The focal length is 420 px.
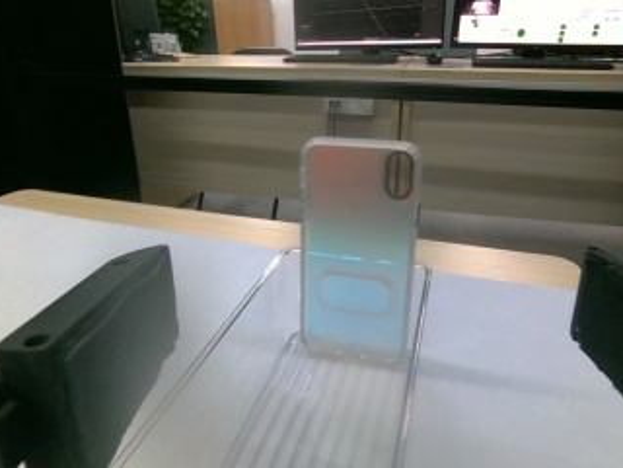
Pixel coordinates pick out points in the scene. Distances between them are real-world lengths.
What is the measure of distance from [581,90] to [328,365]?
3.100ft

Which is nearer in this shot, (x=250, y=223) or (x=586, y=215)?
(x=250, y=223)

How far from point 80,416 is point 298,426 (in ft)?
0.677

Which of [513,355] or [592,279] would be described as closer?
[592,279]

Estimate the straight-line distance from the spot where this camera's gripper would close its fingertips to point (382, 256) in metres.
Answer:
0.163

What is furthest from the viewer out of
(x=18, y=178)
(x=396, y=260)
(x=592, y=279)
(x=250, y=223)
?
(x=18, y=178)

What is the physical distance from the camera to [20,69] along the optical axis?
1.279 m

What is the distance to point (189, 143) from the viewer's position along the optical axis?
5.459 ft

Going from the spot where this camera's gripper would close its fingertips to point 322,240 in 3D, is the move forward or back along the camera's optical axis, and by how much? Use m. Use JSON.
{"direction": "forward", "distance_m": 0.167}

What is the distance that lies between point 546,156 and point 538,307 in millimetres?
1208

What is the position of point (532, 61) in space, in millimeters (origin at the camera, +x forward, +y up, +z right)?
(1365, 576, 740)

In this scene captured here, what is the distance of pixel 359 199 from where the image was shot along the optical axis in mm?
261

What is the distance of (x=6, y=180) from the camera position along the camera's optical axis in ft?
4.382

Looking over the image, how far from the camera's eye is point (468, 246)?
0.475 m

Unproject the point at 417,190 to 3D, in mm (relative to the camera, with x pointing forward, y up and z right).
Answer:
(250, 26, 64)

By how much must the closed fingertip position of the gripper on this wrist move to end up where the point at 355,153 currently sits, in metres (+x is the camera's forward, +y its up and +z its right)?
(0.139, 0.054, 0.011)

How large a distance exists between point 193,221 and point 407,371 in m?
0.373

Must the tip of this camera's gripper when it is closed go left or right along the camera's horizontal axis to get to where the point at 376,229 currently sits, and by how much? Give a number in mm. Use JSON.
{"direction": "right", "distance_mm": 26}

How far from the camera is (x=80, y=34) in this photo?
4.023 ft

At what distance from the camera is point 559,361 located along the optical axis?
282 millimetres

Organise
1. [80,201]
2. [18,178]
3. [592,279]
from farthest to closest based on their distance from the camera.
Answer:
[18,178], [80,201], [592,279]

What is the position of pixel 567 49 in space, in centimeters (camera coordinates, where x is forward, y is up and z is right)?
(141.6, 64.3, 89.5)

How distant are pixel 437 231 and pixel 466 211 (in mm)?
401

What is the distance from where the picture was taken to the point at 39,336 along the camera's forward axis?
0.062 metres

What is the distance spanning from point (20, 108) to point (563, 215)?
5.846 feet

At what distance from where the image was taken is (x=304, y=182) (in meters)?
0.266
